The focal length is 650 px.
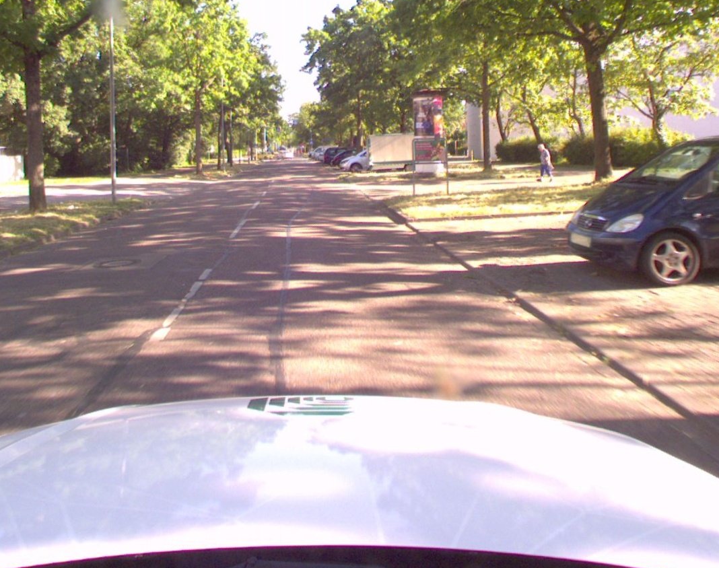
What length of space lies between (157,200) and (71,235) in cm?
920

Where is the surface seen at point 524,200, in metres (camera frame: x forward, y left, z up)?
(16.11, -3.87, 2.04)

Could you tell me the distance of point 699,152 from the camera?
25.7 feet

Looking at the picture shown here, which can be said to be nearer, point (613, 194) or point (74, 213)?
point (613, 194)

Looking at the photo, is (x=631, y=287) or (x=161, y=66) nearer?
(x=631, y=287)

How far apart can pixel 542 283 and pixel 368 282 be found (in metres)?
1.96

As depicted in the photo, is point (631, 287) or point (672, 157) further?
point (672, 157)

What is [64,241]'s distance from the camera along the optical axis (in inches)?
502

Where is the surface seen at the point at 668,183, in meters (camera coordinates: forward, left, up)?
(7.58, -3.39, 1.14)

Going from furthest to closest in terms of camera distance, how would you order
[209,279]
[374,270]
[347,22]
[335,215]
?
1. [347,22]
2. [335,215]
3. [374,270]
4. [209,279]

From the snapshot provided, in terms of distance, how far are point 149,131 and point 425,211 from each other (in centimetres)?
5055

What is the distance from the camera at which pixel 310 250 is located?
10308 millimetres

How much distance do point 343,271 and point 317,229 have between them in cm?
436

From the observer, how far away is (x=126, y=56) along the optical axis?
42.0 meters

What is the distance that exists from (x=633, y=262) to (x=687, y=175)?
112cm

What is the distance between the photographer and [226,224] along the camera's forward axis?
13.9 metres

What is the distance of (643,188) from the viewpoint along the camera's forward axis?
7.83 m

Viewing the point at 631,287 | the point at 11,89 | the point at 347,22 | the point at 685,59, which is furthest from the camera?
the point at 347,22

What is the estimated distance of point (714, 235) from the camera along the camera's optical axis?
24.3 ft

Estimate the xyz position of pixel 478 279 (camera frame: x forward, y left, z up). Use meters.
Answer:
(8.25, -1.40, 0.09)

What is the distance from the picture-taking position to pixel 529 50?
2584cm

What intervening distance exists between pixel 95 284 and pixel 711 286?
695 centimetres

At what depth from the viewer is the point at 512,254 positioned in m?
9.84
